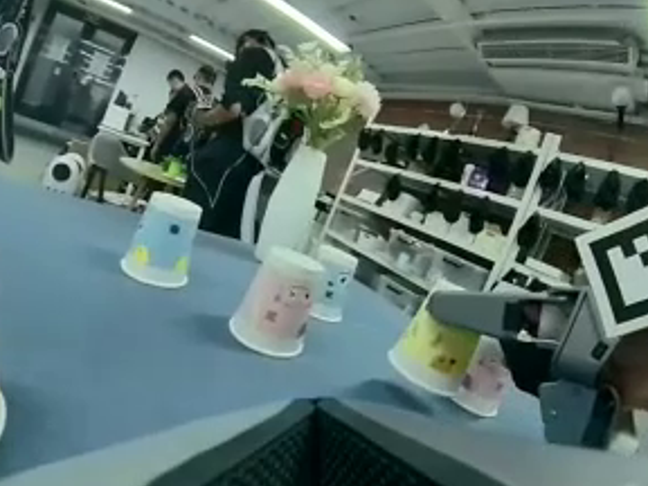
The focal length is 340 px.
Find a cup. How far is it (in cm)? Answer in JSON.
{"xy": [156, 257], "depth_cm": 31.8}
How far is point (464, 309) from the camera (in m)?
0.234
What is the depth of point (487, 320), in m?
0.219
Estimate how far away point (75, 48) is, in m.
4.281
